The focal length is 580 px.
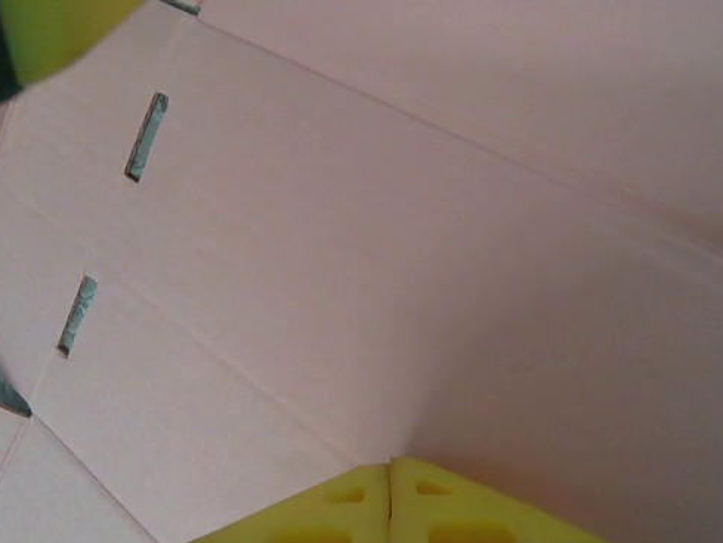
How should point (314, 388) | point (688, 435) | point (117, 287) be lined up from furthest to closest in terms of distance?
1. point (117, 287)
2. point (314, 388)
3. point (688, 435)

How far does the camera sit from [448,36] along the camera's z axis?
9.7 cm

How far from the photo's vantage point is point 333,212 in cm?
10.5

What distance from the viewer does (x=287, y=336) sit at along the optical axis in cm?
11.0

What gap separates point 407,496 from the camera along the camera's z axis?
0.078m

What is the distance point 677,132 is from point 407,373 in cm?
5.5

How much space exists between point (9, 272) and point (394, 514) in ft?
0.424

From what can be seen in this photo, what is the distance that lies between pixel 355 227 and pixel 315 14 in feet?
0.138

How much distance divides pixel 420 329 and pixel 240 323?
0.126 feet

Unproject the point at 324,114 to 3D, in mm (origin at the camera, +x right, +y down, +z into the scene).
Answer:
(-7, -29, 107)

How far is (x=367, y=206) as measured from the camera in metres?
0.102

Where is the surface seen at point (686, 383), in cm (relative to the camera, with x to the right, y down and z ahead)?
(4.5, 1.6, 7.8)

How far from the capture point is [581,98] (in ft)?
0.282

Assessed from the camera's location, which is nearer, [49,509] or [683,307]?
[683,307]

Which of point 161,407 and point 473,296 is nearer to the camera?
point 473,296

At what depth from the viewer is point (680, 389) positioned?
79 mm

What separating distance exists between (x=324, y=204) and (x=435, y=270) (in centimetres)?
2.5

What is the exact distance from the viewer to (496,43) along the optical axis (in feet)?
0.305

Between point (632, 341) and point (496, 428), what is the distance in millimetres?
25

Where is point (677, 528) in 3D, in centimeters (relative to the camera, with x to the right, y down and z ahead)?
(4.4, 3.6, 7.8)

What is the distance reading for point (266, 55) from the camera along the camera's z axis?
115 mm

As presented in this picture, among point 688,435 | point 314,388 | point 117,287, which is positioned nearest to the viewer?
point 688,435

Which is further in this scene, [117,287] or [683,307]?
[117,287]
